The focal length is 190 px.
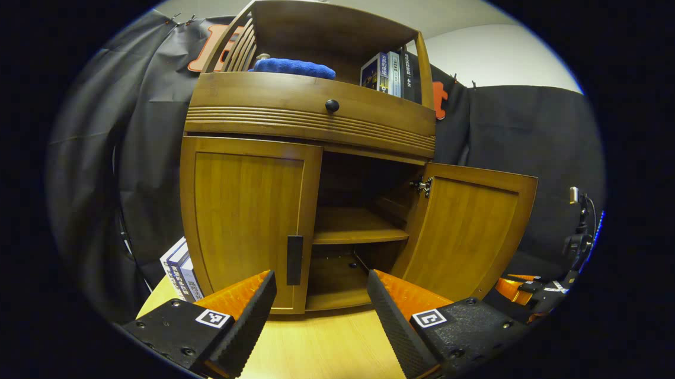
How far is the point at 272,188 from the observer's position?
1.086 ft

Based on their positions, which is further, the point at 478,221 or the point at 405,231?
the point at 405,231

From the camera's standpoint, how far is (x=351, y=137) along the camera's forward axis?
0.349 m

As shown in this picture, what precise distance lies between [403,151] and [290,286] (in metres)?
0.441

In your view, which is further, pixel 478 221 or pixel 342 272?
pixel 342 272

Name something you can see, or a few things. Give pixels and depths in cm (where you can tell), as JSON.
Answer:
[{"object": "tabletop", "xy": [323, 349]}, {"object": "shoe cabinet", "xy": [312, 118], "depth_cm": 32.2}]

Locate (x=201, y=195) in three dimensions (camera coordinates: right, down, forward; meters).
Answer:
(-0.251, 0.015, 0.288)

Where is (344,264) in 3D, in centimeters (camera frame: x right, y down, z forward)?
(3.4, 35.6, 73.8)

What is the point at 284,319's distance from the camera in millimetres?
456

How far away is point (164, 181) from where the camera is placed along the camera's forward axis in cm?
49.6

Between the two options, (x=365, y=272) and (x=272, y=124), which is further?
(x=365, y=272)

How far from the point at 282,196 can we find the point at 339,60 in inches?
29.38

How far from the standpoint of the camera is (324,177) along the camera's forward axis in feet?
2.301

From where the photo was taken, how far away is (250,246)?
1.120 feet

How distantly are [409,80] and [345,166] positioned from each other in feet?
1.357

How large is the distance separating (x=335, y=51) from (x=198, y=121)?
0.731m

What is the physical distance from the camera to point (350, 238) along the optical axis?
1.351 ft

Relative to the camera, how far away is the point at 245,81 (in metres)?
0.272
